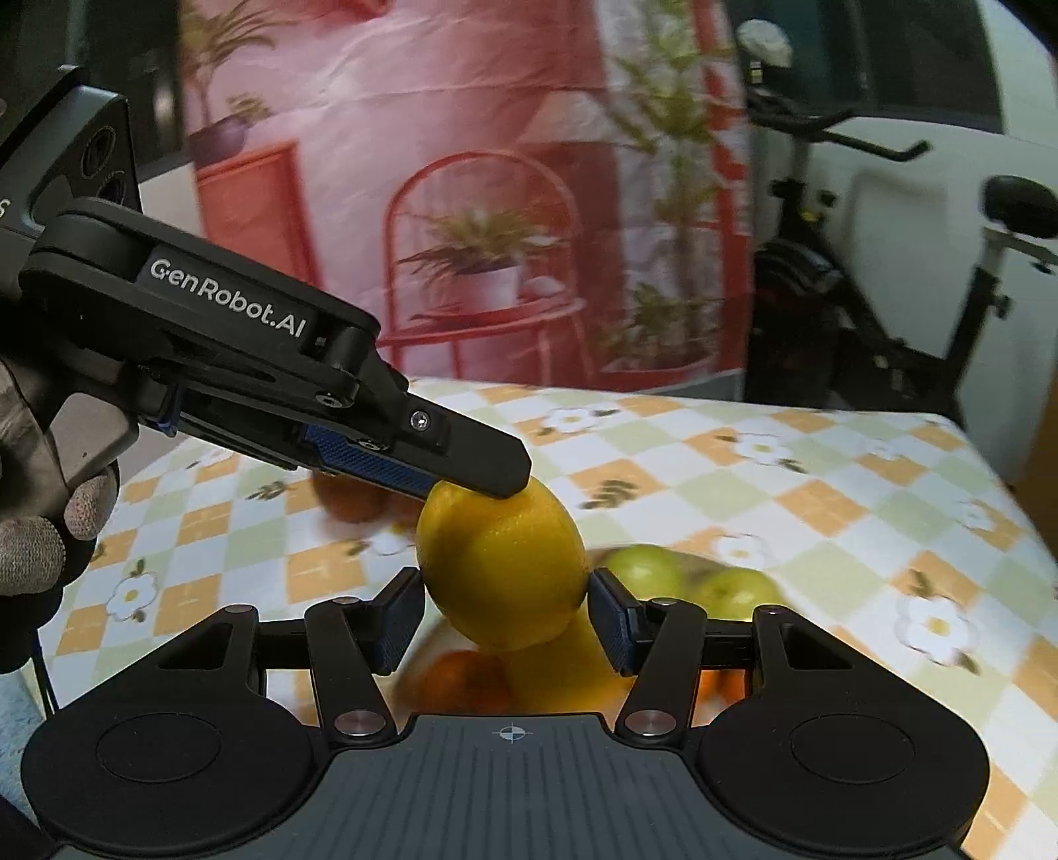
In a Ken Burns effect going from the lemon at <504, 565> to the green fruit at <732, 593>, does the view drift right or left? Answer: right
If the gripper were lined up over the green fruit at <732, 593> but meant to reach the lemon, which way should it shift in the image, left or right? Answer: left
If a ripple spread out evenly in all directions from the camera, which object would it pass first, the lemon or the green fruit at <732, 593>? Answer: the lemon
